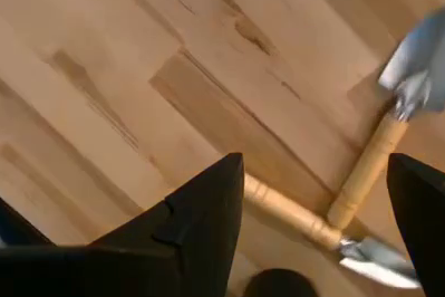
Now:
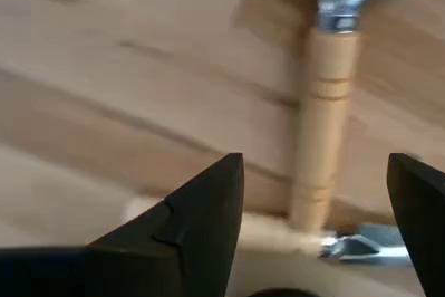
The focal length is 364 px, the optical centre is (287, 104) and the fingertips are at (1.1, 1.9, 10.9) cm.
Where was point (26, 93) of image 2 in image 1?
[214, 88]
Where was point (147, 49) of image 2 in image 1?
[293, 91]
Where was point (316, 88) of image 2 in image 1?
[376, 143]
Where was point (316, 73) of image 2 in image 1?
[379, 136]
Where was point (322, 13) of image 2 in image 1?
[396, 109]
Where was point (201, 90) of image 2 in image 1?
[311, 124]
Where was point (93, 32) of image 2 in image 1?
[270, 72]
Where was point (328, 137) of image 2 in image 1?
[371, 173]
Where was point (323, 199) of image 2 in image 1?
[354, 209]
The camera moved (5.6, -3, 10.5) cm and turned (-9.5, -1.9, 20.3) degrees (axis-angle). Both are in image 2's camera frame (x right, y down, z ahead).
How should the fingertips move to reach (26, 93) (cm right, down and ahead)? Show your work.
In image 1: (214, 88)
Lens distortion: small
Without the rotation = (214, 88) rotated by (9.5, 1.9, -20.3) degrees = (214, 53)
Shift in x = 214 - 26 = 188 px
Pixels from centre = 214 - 287 = -73 px
Depth = (focal length * move right - pixels from centre * move ahead) / shift = (364 * 5.6 - (-73) * 10.5) / 188 = (2038.4 - (-766.5)) / 188 = 2804.9 / 188 = 14.9 cm
Right of the camera: about -10.9 cm
Down from the camera: about -0.4 cm
From the fingertips = (right, down, depth) - fingertips = (-10.9, -0.4, 14.9) - (1.1, 1.9, 10.9) = (-12.0, -2.3, 4.0) cm
Between the fingers? no
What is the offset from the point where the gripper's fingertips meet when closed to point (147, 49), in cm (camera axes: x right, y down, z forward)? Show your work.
In image 1: (293, 91)
Lens distortion: small
Without the rotation = (293, 91) rotated by (9.5, 1.9, -20.3) degrees = (289, 27)
Shift in x = 289 - 147 = 142 px
Pixels from centre = 289 - 287 = 2 px
Depth = (focal length * move right - pixels from centre * move ahead) / shift = (364 * 5.6 - 2 * 10.5) / 142 = (2038.4 - 21) / 142 = 2017.4 / 142 = 14.2 cm
Right of the camera = (x - centre x) * depth / focal length = (147 - 287) * 14.2 / 364 = -5.5 cm
Down from the camera = (y - centre y) * depth / focal length = (49 - 104) * 14.2 / 364 = -2.1 cm
From the fingertips = (right, down, depth) - fingertips = (-5.5, -2.1, 14.2) - (1.1, 1.9, 10.9) = (-6.6, -4.0, 3.3) cm
Between the fingers? no
